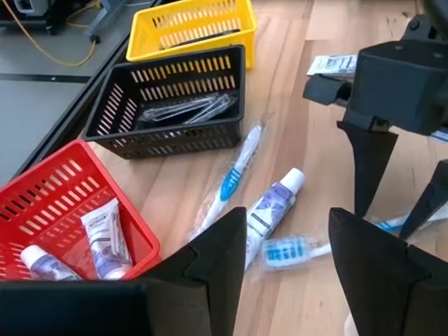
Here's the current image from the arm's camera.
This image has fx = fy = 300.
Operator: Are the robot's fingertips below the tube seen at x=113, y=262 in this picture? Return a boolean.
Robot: False.
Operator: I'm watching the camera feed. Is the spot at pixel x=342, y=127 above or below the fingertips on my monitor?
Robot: In the camera image, the spot at pixel x=342, y=127 is above the fingertips.
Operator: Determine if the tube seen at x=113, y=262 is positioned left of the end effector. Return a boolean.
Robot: true
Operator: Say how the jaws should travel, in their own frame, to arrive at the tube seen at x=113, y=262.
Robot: Go 5.0 inches left, 3.6 inches down and 3.8 inches forward.
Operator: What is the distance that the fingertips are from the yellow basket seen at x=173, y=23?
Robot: My estimate: 15.8 inches.
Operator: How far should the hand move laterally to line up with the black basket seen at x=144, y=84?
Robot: 5.9 inches left, approximately.
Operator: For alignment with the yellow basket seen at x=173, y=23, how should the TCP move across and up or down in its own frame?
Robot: Go 5.3 inches left and 4.1 inches up.
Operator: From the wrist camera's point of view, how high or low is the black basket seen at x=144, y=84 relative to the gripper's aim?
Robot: It's 1.2 inches up.
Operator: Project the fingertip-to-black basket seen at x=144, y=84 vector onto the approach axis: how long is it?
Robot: I'd say 10.5 inches.
